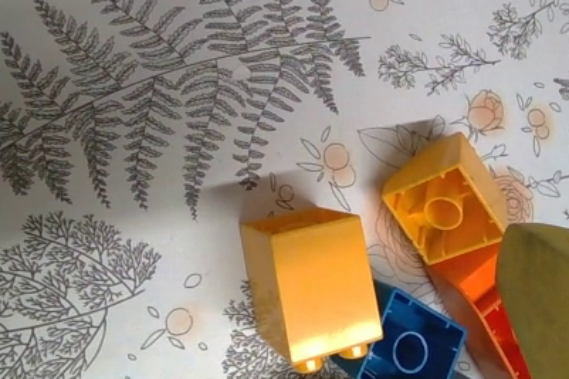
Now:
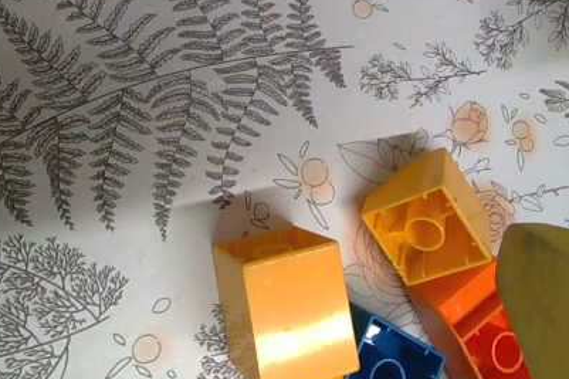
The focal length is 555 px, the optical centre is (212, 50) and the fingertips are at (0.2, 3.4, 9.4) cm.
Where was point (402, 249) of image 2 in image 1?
[422, 230]
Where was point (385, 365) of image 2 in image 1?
[407, 337]
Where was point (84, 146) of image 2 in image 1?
[119, 130]
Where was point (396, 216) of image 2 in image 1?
[416, 198]
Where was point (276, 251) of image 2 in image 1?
[302, 226]
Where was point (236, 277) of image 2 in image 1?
[264, 251]
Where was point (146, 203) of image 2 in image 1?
[177, 184]
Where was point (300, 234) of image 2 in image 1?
[323, 214]
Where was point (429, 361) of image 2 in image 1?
[450, 335]
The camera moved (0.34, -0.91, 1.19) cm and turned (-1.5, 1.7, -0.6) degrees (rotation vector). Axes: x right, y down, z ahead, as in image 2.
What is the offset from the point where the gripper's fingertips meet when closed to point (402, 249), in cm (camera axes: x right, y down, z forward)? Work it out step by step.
In image 1: (422, 230)
Lens distortion: small
Without the rotation = (422, 230) rotated by (1.5, -1.7, 0.6) degrees = (400, 214)
Parallax in y = 214 - 249 = -35 px
Pixels from centre = 214 - 50 = 164 px
Depth = (focal length × move down - pixels from centre × move ahead) / parallax = (555 × (-0.91) - 164 × 1.19) / (-35) = (-505.05 - 195.16) / (-35) = -700.21 / (-35) = 20.0 cm
Right of the camera = (x - centre x) × depth / focal length = (402 - 212) × 20.0 / 555 = 6.8 cm
Down from the camera = (y - centre y) × depth / focal length = (249 - 50) × 20.0 / 555 = 7.2 cm
From the fingertips = (right, down, depth) - fingertips = (6.8, 7.2, 20.0) - (0.2, 3.4, 9.4) = (6.6, 3.8, 10.6) cm
Would the fingertips close on that exact spot? no
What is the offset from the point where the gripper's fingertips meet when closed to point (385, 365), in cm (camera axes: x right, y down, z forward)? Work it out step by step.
In image 1: (407, 337)
Lens distortion: small
Without the rotation = (407, 337) rotated by (1.5, -1.7, 0.6) degrees = (383, 318)
Parallax in y = 318 - 365 = -47 px
Pixels from centre = 318 - 50 = 268 px
Depth = (focal length × move down - pixels from centre × move ahead) / parallax = (555 × (-0.91) - 268 × 1.19) / (-47) = (-505.05 - 318.92) / (-47) = -823.97 / (-47) = 17.5 cm
Right of the camera ≈ 5.5 cm
Down from the camera ≈ 10.1 cm
From the fingertips = (right, down, depth) - fingertips = (5.5, 10.1, 17.5) - (0.2, 3.4, 9.4) = (5.3, 6.7, 8.1) cm
Would the fingertips close on that exact spot? no
